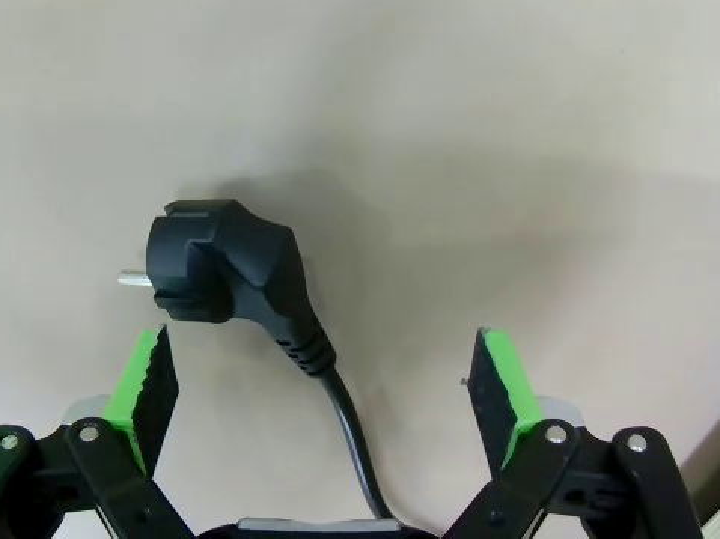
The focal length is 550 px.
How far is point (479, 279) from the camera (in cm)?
17.3
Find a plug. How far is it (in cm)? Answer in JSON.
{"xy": [223, 264], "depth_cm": 14.3}
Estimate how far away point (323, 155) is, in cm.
16.7
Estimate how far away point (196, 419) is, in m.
0.194
